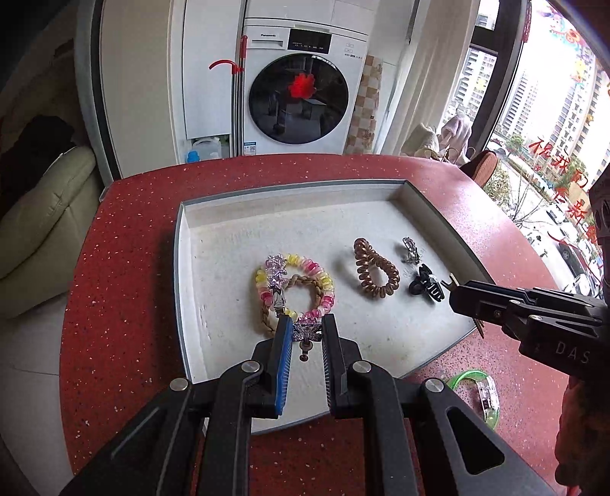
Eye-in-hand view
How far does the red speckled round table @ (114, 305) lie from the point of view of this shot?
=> 165 millimeters.
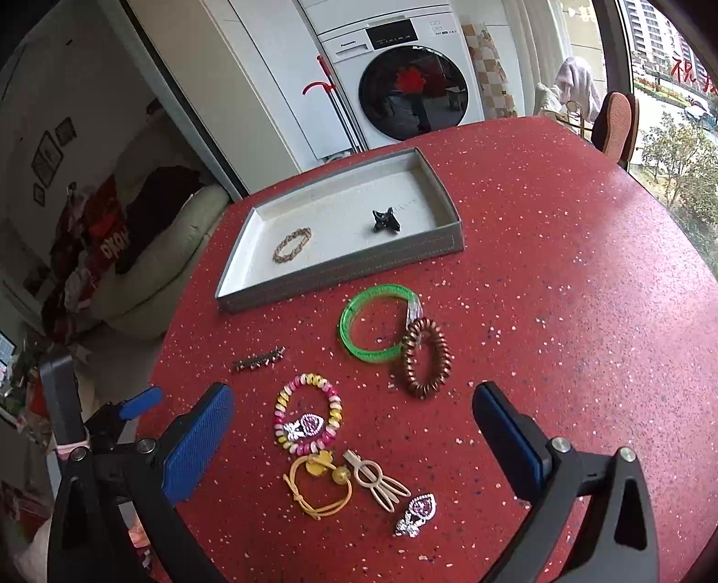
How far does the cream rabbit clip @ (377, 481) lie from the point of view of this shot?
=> 161 millimeters.
